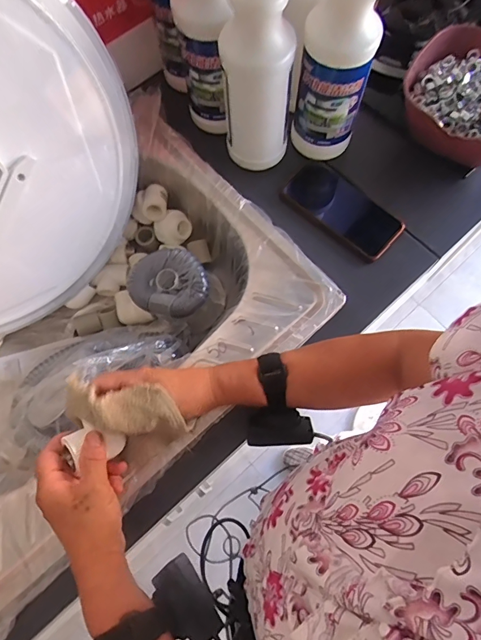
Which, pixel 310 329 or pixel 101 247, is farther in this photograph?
pixel 101 247

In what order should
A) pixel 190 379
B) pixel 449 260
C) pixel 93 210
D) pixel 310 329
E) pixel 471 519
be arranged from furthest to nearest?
pixel 449 260 > pixel 93 210 > pixel 310 329 > pixel 190 379 > pixel 471 519

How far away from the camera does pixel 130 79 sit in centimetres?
63.3

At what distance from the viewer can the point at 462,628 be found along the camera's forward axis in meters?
0.185

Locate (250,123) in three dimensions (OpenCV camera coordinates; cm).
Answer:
(1.3, -24.5, 51.5)

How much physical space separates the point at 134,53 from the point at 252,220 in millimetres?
309

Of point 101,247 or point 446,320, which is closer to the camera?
point 101,247

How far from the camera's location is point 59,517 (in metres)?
0.345

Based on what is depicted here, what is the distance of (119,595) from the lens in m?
0.319

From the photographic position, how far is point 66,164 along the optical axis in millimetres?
502

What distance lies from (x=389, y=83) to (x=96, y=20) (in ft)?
1.417

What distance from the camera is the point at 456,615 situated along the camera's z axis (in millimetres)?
193

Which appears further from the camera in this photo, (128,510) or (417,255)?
(417,255)

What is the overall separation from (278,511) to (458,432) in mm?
195

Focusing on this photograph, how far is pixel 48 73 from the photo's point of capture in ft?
1.423

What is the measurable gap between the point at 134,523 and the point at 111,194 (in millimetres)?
407

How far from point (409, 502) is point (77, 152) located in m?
0.501

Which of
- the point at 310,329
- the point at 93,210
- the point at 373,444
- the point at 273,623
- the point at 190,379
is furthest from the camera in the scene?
the point at 93,210

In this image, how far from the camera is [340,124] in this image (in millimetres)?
537

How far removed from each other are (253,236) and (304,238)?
0.068 meters

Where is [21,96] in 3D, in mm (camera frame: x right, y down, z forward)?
(-226, -231, 432)

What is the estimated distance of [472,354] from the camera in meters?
0.276

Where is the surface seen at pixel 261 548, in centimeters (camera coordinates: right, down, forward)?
(1.9, 21.2, 37.1)
